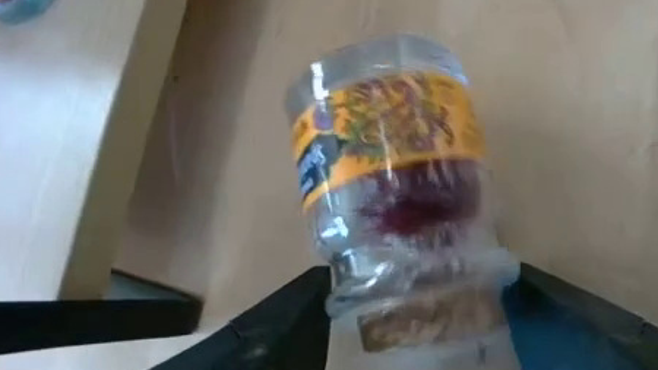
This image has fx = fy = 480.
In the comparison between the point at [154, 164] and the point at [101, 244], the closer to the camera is the point at [101, 244].
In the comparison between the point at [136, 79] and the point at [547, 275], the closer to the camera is the point at [547, 275].
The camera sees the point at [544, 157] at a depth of 0.11 meters.
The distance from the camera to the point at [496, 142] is 0.11 meters.
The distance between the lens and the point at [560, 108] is 0.11 meters.
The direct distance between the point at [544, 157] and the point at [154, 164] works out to 0.12 meters.
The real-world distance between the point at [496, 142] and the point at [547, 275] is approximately 0.04 meters.
